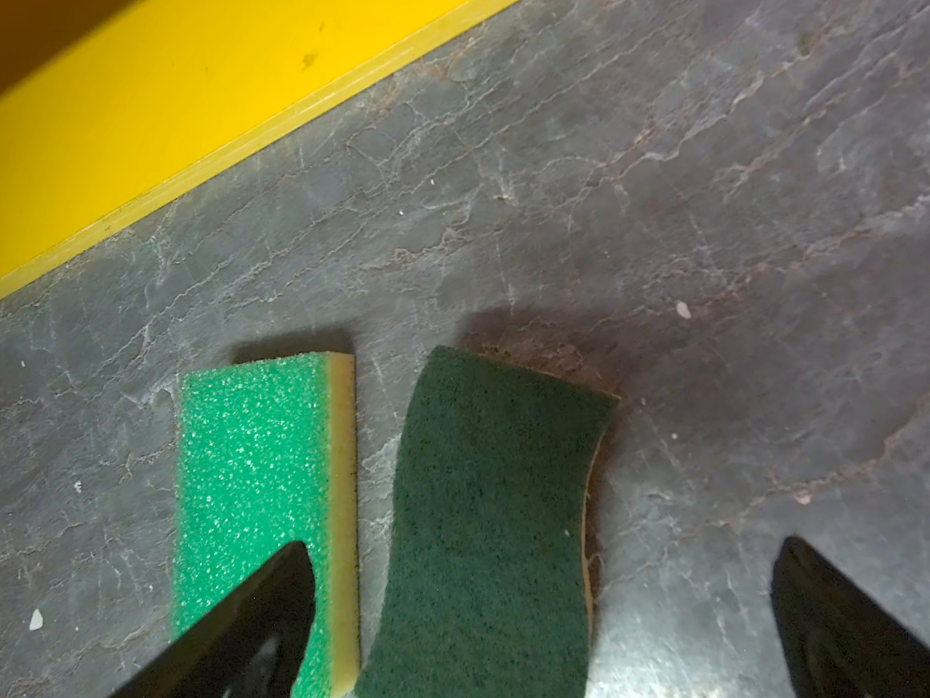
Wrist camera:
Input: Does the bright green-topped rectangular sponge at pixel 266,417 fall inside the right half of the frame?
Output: No.
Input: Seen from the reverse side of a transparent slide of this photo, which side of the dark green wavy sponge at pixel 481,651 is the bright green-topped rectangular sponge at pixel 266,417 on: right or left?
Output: Right.
